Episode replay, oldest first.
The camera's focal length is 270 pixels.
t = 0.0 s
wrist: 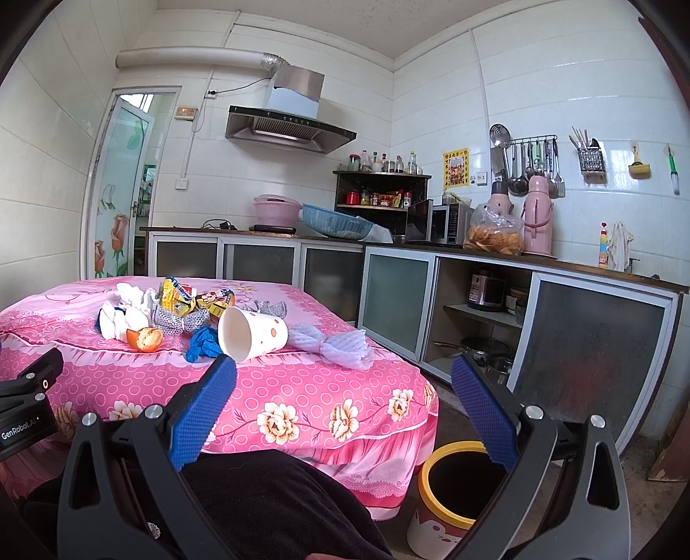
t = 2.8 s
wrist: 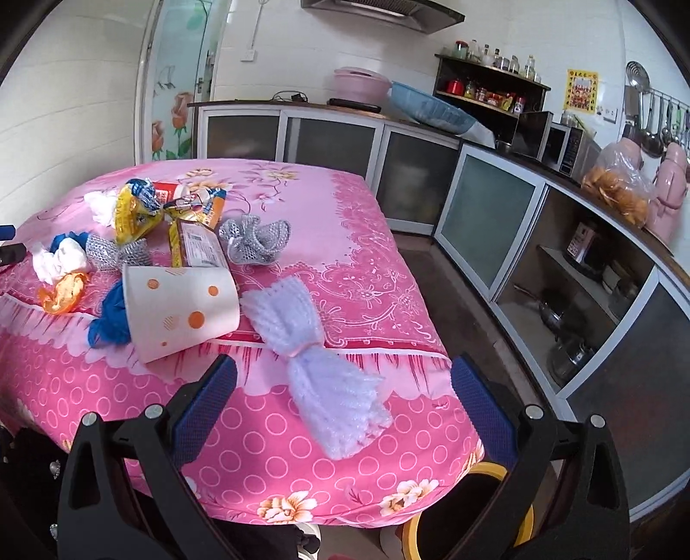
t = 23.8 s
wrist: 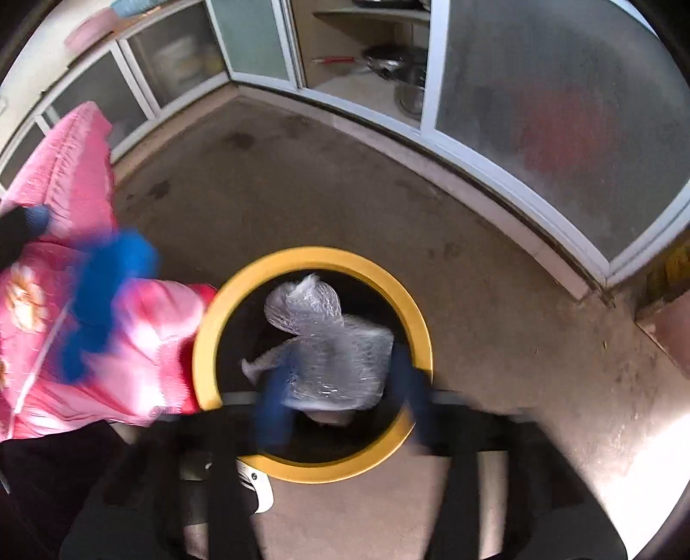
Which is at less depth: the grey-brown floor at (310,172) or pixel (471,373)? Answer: pixel (471,373)
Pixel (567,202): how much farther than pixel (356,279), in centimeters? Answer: about 7.8 cm
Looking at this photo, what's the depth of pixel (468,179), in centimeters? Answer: about 57.5 cm
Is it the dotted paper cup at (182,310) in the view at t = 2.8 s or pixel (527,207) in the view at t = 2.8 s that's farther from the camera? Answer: pixel (527,207) in the view at t = 2.8 s
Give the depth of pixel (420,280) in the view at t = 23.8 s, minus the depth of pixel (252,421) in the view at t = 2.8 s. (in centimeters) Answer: 44.4 cm
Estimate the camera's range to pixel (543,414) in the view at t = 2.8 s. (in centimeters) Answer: about 5.8 cm
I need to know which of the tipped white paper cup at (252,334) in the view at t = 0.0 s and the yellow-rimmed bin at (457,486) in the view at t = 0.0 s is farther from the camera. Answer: the yellow-rimmed bin
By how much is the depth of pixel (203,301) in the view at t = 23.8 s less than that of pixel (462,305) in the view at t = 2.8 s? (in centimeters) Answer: 93.5 cm
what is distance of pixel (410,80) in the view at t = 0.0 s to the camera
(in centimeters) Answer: about 211.5 cm
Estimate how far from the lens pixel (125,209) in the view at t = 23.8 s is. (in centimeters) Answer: about 83.1 cm
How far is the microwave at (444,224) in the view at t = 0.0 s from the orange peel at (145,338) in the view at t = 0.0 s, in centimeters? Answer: about 155.7 cm
